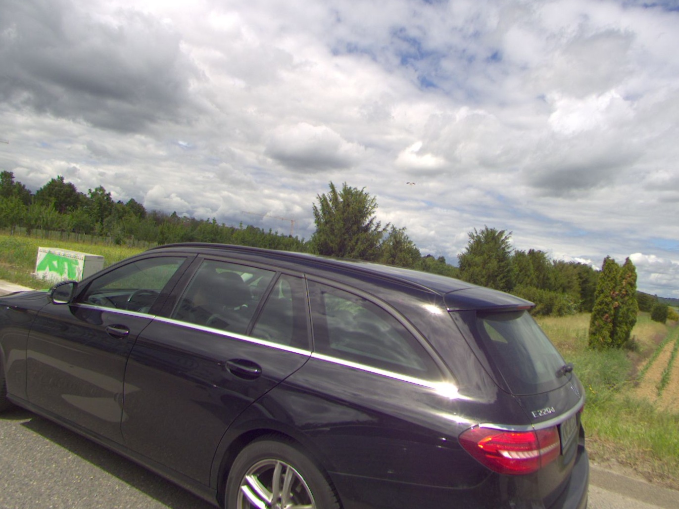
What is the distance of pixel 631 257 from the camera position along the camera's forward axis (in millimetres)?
19827

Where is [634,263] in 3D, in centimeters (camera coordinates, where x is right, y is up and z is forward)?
(1212, -37, 1978)

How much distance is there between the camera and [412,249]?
22663 mm

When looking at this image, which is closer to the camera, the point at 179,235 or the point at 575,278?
the point at 575,278

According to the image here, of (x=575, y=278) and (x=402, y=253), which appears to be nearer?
(x=402, y=253)

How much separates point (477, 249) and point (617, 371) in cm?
1741

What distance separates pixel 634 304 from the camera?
2358cm

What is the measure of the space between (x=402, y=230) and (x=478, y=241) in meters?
10.8

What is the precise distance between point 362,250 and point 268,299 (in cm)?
1466

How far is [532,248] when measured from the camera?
41306mm

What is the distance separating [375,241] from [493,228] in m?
15.9

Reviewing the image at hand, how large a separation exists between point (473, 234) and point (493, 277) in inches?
139

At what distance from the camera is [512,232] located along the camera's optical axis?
32.2m

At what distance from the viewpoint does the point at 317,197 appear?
19.6 meters

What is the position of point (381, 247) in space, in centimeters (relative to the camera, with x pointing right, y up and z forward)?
(171, 30, 1972)

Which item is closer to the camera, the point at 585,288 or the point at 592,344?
the point at 592,344

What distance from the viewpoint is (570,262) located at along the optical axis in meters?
56.9

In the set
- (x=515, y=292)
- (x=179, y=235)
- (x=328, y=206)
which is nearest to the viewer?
(x=328, y=206)

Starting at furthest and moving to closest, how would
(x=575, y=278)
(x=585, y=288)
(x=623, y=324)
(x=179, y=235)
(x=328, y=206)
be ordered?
(x=179, y=235), (x=585, y=288), (x=575, y=278), (x=623, y=324), (x=328, y=206)

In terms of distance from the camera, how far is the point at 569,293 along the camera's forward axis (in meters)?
47.6

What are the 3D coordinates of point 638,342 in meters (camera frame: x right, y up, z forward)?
(14.96, -4.23, 24.06)

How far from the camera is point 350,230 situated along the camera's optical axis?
18964 mm

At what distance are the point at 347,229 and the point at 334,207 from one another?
0.95 metres
